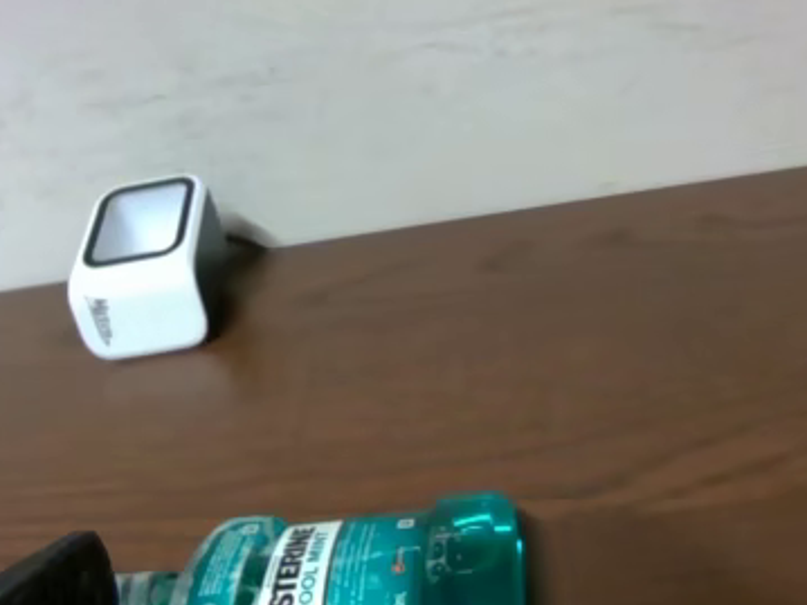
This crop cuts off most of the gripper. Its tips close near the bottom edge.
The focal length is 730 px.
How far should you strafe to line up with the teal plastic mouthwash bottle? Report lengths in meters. Left: 0.035 m
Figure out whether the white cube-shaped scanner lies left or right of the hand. Left
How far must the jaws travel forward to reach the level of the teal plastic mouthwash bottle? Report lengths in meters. Roughly 0.117 m
